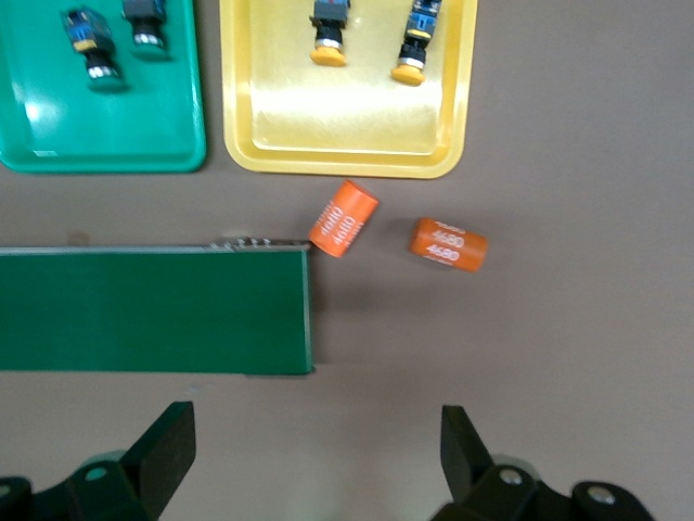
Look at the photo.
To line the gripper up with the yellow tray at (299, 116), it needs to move 4.4 cm left.
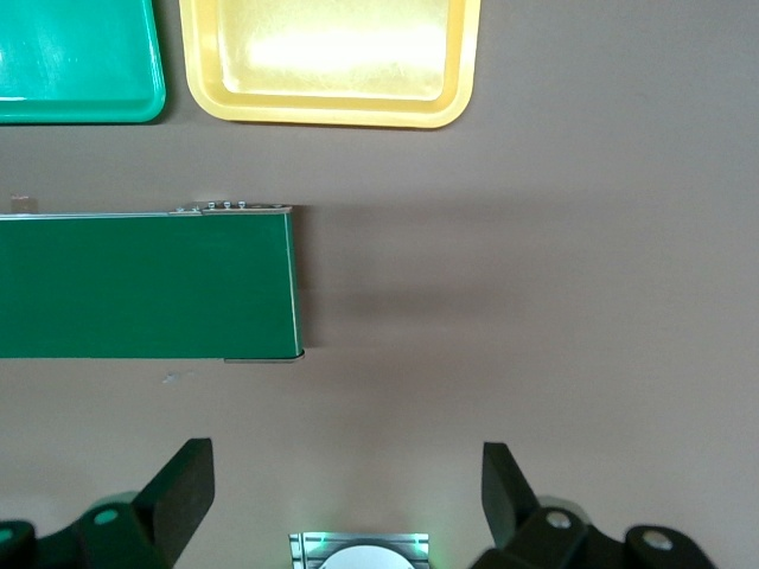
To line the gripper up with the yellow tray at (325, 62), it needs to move 4.1 cm left.
